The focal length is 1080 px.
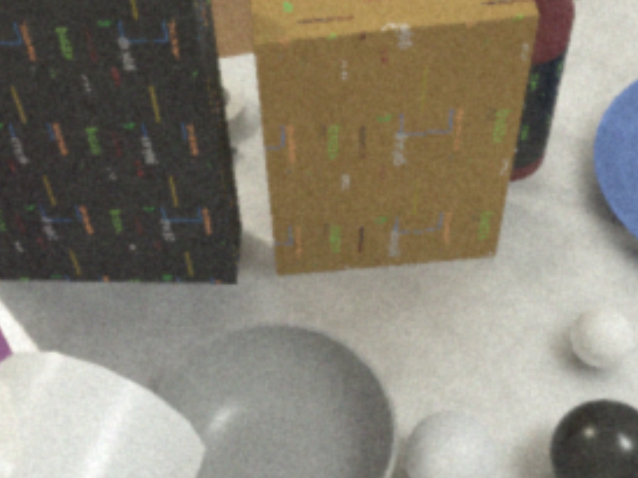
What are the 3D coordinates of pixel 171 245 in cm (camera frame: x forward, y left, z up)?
(75.6, 10.5, -0.5)

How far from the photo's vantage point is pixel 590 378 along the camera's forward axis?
74.3 cm

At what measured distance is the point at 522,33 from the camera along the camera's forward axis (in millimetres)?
621

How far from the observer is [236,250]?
78.5cm

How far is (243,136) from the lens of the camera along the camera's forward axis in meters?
0.878

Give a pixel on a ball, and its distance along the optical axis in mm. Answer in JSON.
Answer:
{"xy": [450, 458], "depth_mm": 654}

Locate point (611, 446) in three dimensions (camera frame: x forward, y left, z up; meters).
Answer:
(0.645, -0.168, -0.119)

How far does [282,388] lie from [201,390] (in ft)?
0.183

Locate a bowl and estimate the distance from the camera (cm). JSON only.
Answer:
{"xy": [282, 434], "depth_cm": 71.9}

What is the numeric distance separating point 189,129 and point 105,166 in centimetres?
6.9

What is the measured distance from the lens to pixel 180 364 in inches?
27.52

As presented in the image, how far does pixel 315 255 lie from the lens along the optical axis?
77.9cm

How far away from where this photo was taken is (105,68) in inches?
24.14

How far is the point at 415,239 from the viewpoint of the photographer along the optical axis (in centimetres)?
77.4

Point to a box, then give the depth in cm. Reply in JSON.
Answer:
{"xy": [59, 89], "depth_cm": 62.8}
